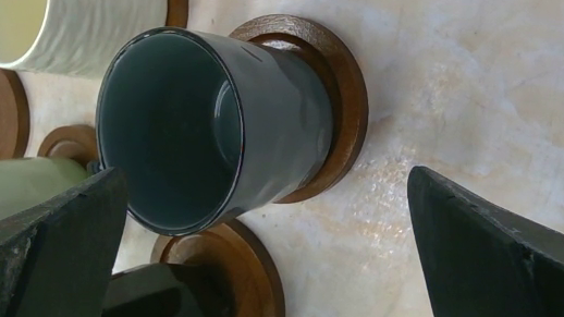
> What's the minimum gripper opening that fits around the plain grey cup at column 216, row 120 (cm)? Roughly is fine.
Approx. 11cm.
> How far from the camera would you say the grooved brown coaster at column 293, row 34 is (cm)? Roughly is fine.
Approx. 27cm.
